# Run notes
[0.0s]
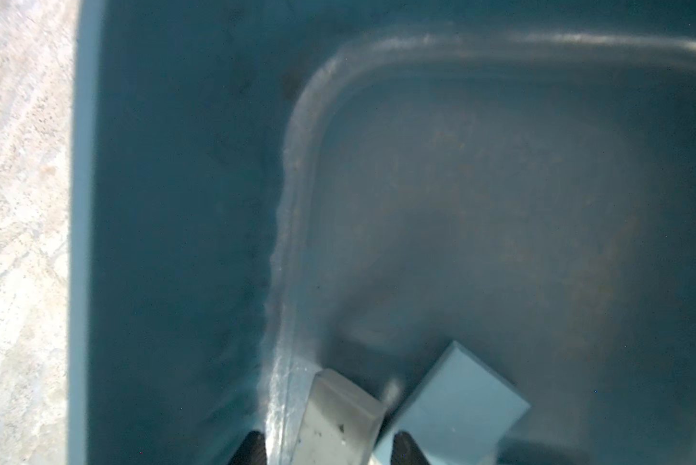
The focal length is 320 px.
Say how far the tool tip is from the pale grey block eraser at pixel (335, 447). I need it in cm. 1.3
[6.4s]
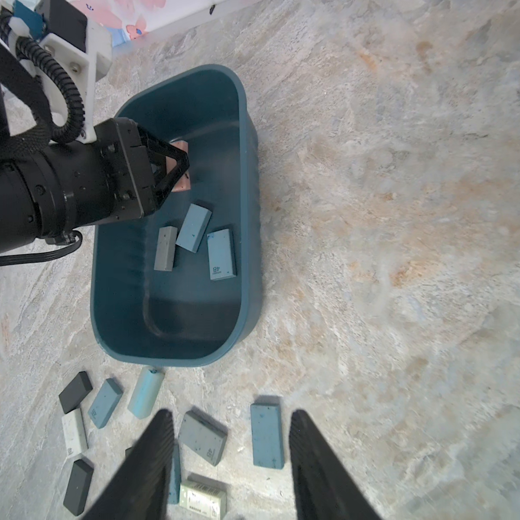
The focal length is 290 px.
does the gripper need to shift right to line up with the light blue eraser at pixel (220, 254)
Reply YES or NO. NO
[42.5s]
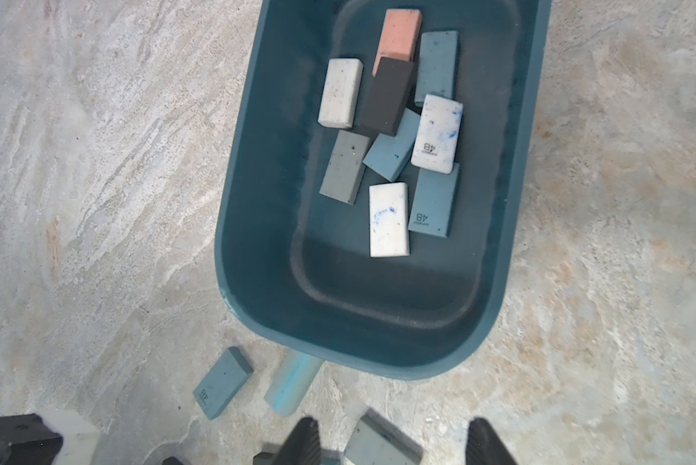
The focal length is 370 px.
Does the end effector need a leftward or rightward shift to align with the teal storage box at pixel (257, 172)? left
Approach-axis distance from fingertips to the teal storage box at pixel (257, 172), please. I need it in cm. 15.9
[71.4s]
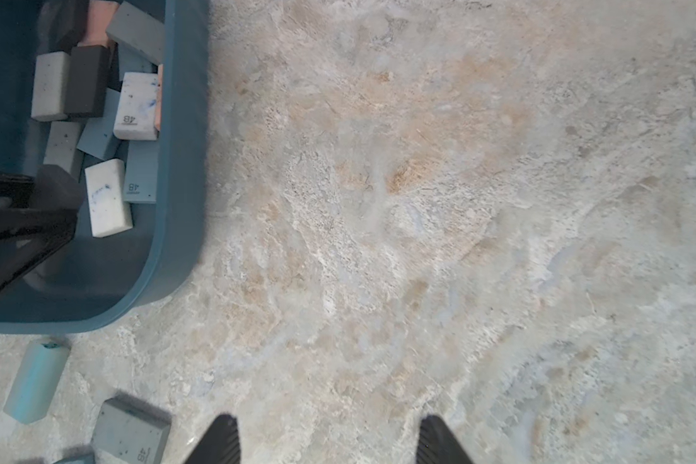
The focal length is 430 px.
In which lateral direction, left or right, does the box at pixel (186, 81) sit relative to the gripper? left
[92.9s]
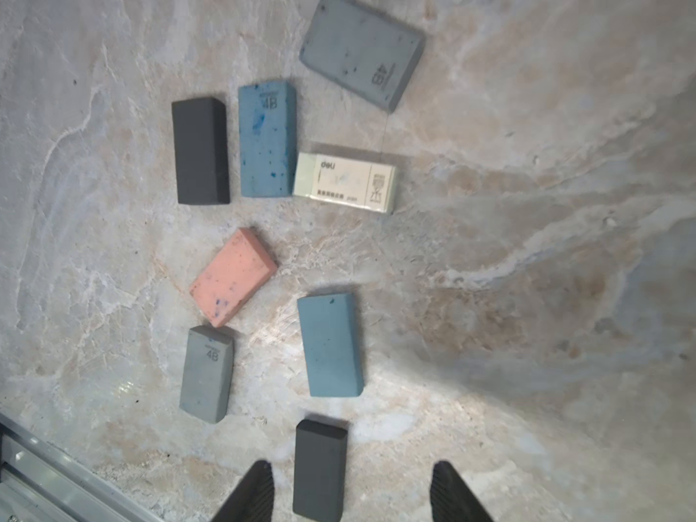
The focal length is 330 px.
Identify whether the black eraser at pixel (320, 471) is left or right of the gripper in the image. left
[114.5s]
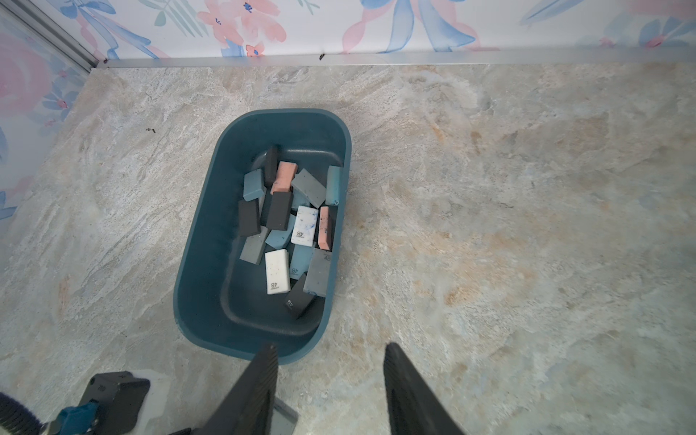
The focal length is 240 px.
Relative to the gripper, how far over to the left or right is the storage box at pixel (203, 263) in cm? 14.6 left
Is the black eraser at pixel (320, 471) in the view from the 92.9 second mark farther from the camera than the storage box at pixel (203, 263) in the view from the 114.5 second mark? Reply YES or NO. NO
